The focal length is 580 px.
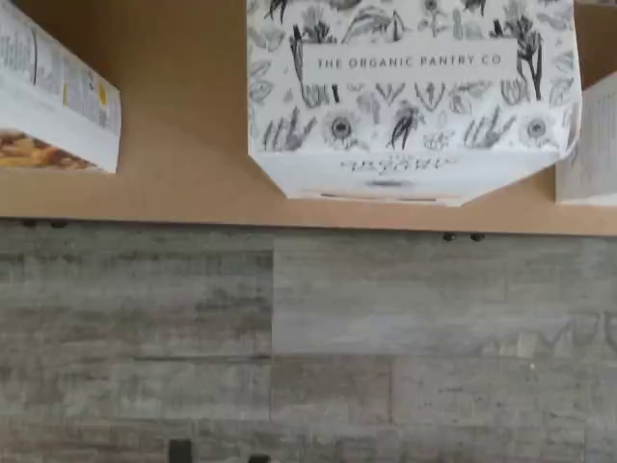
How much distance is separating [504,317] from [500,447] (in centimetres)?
10.0

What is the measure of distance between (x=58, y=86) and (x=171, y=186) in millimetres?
109

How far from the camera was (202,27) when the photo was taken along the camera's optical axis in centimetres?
40.5

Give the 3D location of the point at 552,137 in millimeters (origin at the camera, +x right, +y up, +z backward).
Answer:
(86, 38, -213)

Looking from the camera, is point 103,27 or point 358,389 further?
point 358,389

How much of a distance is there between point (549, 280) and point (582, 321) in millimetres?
41

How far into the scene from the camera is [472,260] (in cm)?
46.6

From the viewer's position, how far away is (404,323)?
1.529 ft

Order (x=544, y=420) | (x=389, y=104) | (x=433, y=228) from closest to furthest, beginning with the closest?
1. (x=389, y=104)
2. (x=433, y=228)
3. (x=544, y=420)

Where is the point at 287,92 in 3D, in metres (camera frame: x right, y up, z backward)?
(-0.011, 0.056, -0.216)

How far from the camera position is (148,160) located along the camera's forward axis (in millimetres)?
403

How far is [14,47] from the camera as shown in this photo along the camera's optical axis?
0.27 metres

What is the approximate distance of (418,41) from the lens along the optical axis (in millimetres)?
210

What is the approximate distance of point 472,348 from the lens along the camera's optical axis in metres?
0.46

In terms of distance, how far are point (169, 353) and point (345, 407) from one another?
0.15 m

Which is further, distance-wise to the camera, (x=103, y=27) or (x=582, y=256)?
(x=582, y=256)

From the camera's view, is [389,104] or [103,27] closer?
[389,104]

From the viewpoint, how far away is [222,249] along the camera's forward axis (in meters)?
0.47

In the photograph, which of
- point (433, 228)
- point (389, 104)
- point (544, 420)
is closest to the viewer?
point (389, 104)

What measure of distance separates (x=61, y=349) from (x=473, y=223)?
1.111ft

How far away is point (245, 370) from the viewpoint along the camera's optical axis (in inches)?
18.44

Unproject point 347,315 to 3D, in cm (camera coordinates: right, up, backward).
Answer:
(2.5, -5.9, -46.8)

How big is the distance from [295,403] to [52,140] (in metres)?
0.27
